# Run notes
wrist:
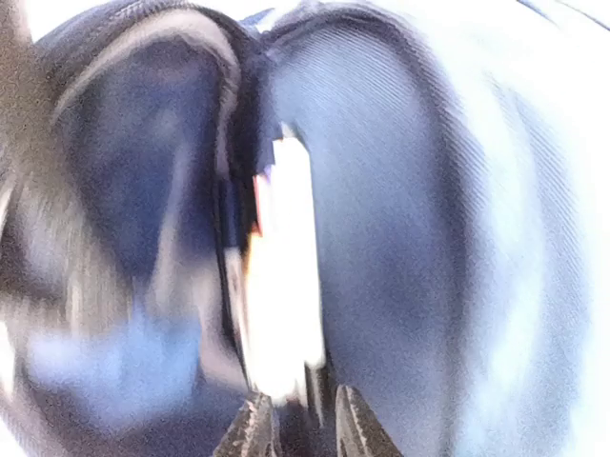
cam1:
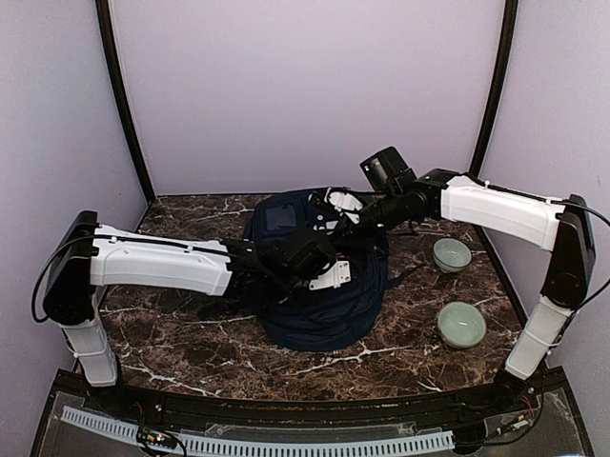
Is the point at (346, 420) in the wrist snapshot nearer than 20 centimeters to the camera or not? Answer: Yes.
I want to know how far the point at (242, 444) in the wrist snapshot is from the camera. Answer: Roughly 6.4 centimeters from the viewpoint.
